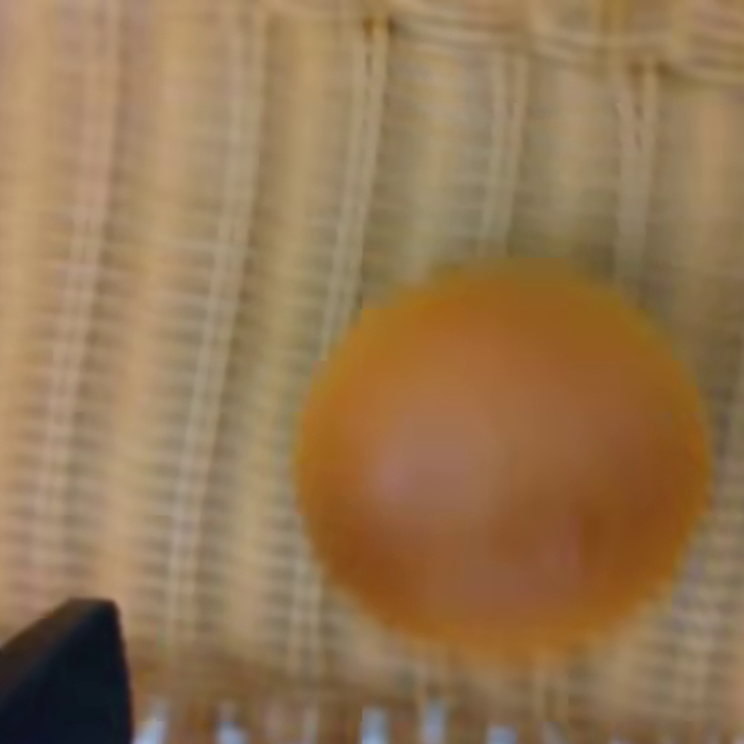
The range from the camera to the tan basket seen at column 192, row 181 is 19 cm.
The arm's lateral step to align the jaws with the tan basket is 6 cm to the left.
